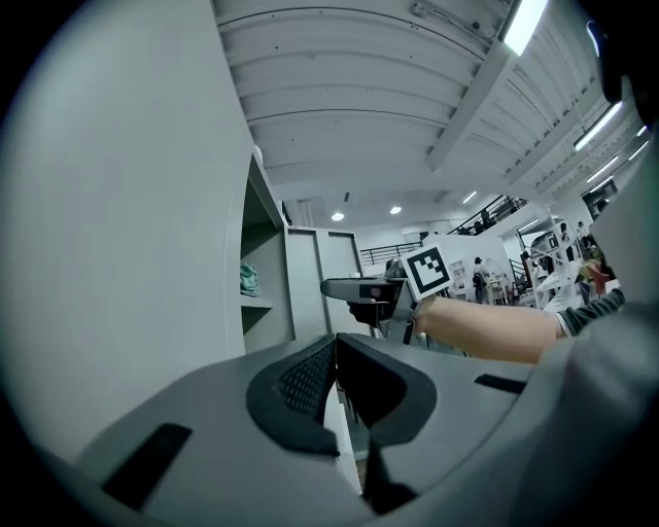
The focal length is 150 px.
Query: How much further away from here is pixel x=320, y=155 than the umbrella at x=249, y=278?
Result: roughly 103.0 cm
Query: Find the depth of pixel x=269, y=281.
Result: roughly 41.3 cm
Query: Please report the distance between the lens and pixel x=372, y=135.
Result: roughly 114.9 cm
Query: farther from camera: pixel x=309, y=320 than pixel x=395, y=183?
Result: no
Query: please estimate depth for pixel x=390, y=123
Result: roughly 103.0 cm
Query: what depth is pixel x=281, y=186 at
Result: roughly 129.3 cm
